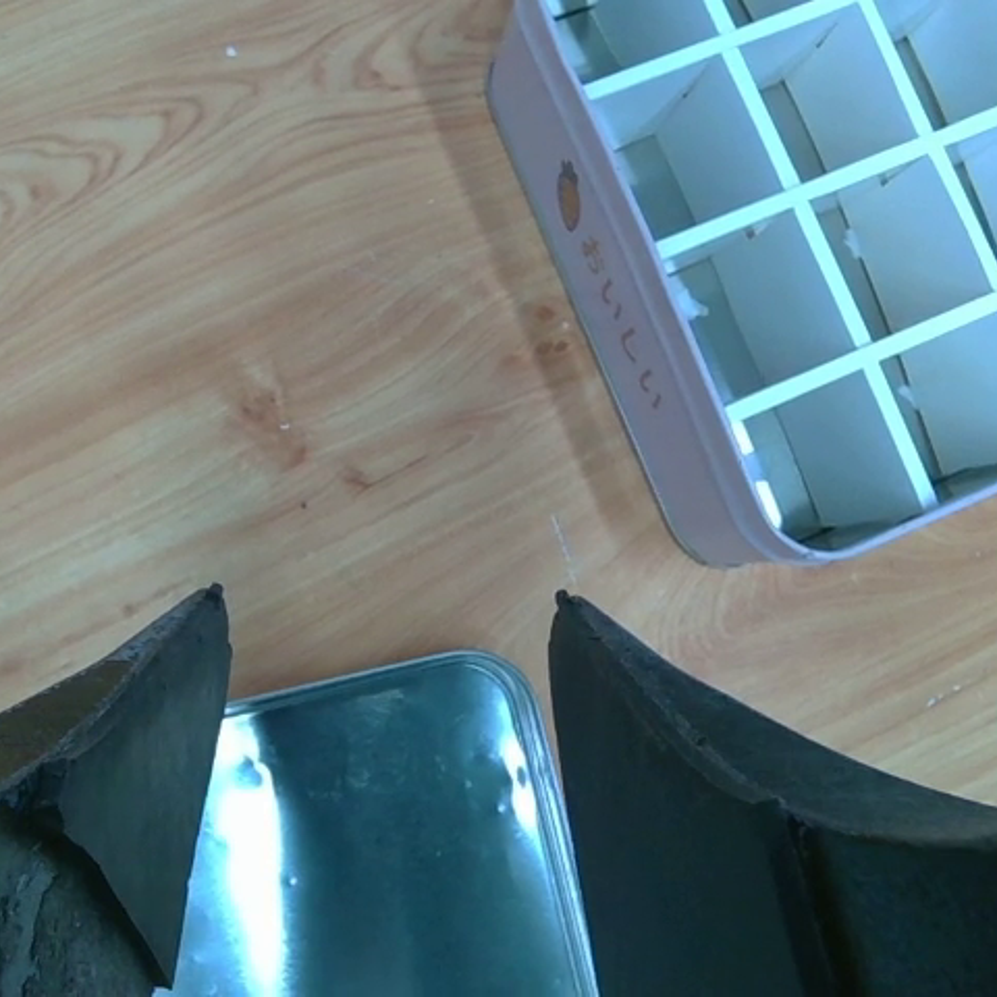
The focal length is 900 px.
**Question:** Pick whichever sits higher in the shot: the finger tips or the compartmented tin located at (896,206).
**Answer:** the compartmented tin located at (896,206)

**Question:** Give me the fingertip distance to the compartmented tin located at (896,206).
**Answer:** about 8.2 inches

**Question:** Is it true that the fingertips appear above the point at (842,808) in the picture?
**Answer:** yes

